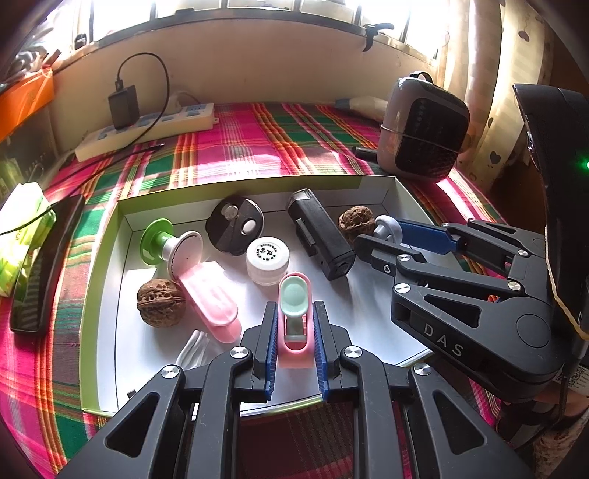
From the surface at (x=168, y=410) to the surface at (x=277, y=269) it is 9.7 cm.
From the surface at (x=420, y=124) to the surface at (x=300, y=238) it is 19.1 cm.
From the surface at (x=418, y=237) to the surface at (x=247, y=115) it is 33.8 cm.
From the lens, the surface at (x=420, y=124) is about 19.4 cm away.
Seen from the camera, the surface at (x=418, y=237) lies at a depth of 14.5 cm.
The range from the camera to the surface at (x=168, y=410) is 4.6 cm.
